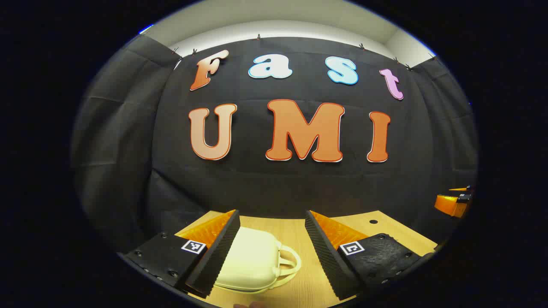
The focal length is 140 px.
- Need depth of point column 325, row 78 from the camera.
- 54.0 cm
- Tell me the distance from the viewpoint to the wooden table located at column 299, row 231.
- 65.4 cm
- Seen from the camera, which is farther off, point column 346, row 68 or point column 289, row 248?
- Point column 346, row 68
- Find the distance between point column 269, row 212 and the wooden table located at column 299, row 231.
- 21.8 cm
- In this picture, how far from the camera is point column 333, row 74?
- 52.2 cm
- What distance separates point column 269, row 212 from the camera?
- 71.7 cm
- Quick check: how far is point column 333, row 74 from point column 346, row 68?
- 9.6 cm
